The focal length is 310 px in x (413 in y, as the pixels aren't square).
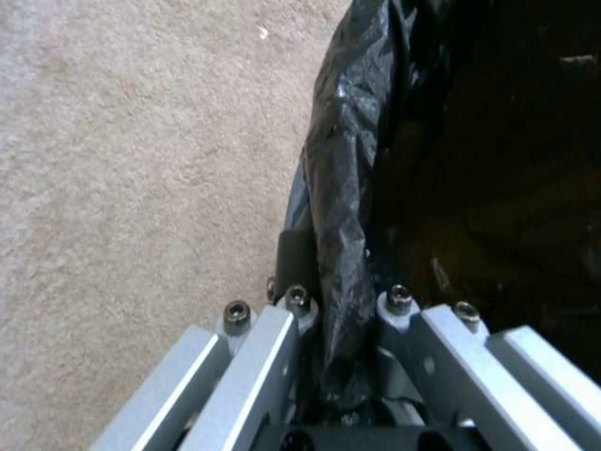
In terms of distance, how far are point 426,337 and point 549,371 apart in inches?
1.05

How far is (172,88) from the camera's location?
354 millimetres

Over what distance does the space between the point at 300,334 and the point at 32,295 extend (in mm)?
300

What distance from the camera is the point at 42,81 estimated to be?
1.040ft

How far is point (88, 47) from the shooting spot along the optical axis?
0.338 meters

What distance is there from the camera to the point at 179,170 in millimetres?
336

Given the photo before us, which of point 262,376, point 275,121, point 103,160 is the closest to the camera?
point 262,376

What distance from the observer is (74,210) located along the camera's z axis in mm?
299

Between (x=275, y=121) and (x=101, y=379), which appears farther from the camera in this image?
(x=275, y=121)

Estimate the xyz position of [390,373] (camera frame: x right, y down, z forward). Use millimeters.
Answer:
(29, 36, 98)

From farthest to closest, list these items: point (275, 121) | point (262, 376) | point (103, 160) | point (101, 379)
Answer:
point (275, 121), point (103, 160), point (101, 379), point (262, 376)

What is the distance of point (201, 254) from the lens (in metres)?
0.324

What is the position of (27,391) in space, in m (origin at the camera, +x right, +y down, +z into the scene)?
(-0.230, 0.106, 0.258)

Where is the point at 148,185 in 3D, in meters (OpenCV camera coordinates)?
(-0.160, -0.031, 0.325)

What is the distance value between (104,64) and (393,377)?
385 mm

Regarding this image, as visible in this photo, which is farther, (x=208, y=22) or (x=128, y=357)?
(x=208, y=22)

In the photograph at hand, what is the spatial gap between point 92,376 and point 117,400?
0.088ft

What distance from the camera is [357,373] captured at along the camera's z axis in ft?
0.321

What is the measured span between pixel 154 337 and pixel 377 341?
262mm

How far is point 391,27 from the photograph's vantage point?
0.121 meters

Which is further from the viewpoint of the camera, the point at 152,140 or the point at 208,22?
the point at 208,22

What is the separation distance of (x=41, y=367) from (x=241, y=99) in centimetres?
27.9

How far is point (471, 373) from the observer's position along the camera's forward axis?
68 mm
